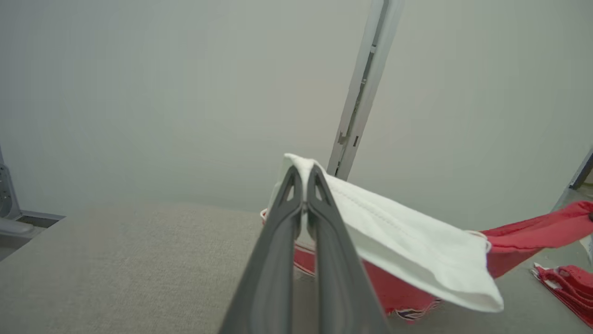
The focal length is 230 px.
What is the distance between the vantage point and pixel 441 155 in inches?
29.98

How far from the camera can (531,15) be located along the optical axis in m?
0.627

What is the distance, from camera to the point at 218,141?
664 mm

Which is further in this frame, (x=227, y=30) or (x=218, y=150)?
(x=218, y=150)

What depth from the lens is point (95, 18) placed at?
516mm

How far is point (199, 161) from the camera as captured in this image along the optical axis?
0.678 metres

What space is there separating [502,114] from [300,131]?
0.680 meters

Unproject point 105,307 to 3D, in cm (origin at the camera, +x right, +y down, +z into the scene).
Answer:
(-21.8, 17.1, 23.3)

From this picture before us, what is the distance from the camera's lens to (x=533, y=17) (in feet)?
2.066

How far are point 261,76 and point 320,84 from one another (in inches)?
6.60

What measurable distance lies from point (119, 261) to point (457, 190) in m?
0.985

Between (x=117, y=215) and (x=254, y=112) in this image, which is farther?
(x=254, y=112)

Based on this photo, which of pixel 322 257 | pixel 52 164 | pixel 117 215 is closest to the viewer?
pixel 322 257

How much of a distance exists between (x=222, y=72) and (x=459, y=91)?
0.712m

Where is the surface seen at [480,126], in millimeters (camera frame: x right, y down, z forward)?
(606, -98, 738)

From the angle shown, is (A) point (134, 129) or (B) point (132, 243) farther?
(A) point (134, 129)

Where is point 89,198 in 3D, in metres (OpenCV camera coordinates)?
(-0.668, 0.138, 0.677)

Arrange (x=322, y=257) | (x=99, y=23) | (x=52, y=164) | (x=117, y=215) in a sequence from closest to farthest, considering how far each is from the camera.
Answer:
1. (x=322, y=257)
2. (x=117, y=215)
3. (x=99, y=23)
4. (x=52, y=164)

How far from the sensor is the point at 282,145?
690mm

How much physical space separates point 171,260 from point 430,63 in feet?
2.565

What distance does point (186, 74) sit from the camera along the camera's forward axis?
0.592 metres

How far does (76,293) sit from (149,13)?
1.964ft

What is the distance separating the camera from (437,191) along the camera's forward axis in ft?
2.661
